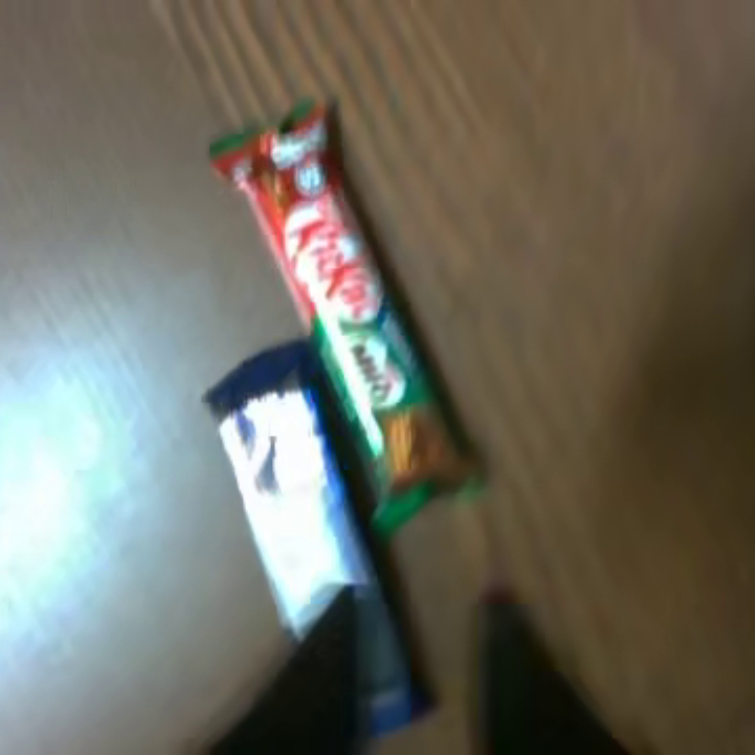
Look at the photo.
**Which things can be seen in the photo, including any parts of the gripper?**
Two wrapped snack bars, a wooden surface and dark gripper fingers

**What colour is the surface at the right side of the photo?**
The surface there is brown.

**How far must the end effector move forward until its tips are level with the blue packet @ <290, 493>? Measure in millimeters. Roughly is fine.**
121 millimetres.

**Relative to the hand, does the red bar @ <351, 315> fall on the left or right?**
Left.

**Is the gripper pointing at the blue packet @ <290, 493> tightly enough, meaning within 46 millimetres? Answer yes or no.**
No.

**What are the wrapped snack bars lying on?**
A wooden surface

